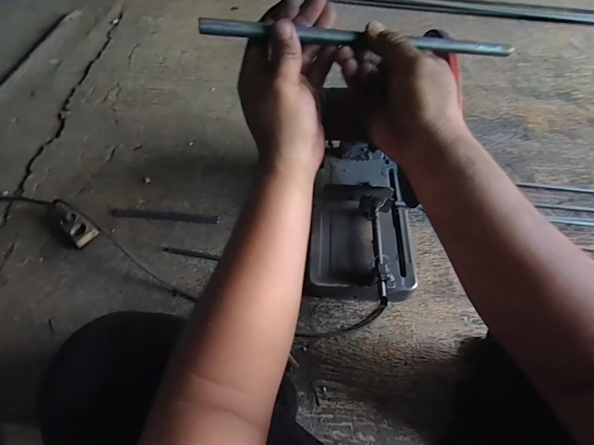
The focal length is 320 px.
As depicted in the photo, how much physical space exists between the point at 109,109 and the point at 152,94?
0.16m

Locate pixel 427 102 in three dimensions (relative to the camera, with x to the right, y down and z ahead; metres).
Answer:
(0.101, -0.093, 0.249)

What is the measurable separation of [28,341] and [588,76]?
6.449 feet

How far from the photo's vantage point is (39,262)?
82.9cm

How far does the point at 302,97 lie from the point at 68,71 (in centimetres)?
147.1

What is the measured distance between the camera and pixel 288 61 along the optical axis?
252 millimetres

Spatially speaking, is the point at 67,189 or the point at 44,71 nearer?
the point at 67,189

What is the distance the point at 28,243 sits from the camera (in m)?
0.86

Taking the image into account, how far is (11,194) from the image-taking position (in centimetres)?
94.5

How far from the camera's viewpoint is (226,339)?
0.816 ft

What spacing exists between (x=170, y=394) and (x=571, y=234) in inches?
41.04

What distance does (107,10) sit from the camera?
60.79 inches

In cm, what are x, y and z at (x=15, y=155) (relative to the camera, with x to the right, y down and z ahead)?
(-93.0, -22.0, 105.5)

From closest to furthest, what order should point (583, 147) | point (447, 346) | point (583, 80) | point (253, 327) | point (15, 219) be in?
point (253, 327) < point (447, 346) < point (15, 219) < point (583, 147) < point (583, 80)

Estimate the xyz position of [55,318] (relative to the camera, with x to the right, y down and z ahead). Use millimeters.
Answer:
(-580, 230, 767)

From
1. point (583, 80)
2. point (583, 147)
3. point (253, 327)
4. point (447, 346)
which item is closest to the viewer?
point (253, 327)

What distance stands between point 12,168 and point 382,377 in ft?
4.13

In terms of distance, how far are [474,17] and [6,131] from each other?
1.94m

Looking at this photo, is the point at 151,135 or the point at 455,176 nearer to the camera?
the point at 455,176

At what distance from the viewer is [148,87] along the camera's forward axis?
1220mm

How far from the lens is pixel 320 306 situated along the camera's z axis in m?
0.78

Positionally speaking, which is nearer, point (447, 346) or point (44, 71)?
point (447, 346)

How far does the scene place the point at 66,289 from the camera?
80.3 centimetres
